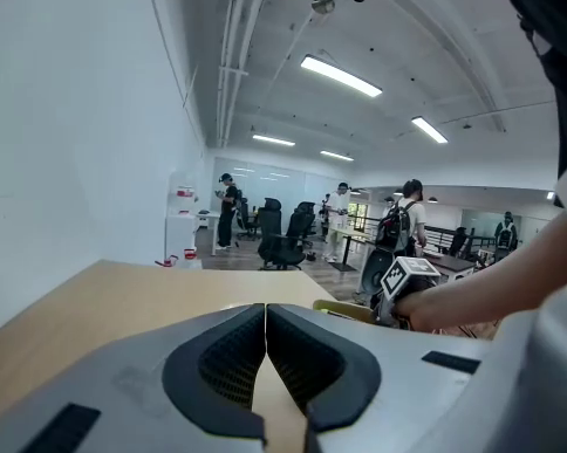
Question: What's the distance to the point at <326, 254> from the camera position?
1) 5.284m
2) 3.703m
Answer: 2

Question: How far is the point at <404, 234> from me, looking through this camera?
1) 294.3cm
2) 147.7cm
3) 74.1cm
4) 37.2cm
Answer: 2

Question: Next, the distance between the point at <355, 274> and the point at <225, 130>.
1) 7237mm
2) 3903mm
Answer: 2

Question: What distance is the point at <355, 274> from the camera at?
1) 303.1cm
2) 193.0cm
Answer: 1

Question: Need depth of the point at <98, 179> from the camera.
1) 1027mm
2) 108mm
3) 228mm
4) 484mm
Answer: 4

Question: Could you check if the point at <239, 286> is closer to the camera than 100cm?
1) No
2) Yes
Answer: 2

